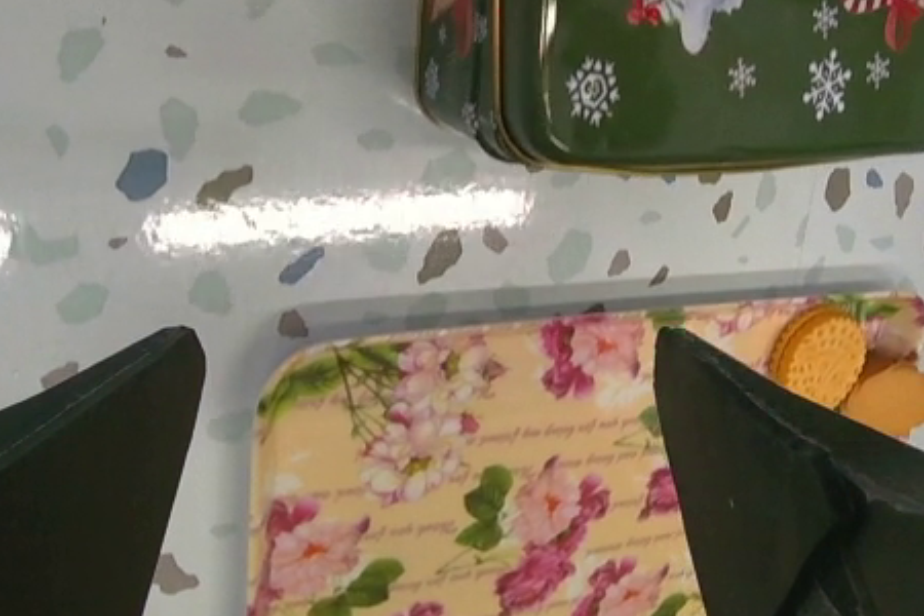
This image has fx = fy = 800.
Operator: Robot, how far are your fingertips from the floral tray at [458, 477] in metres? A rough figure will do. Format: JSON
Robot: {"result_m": 0.16}
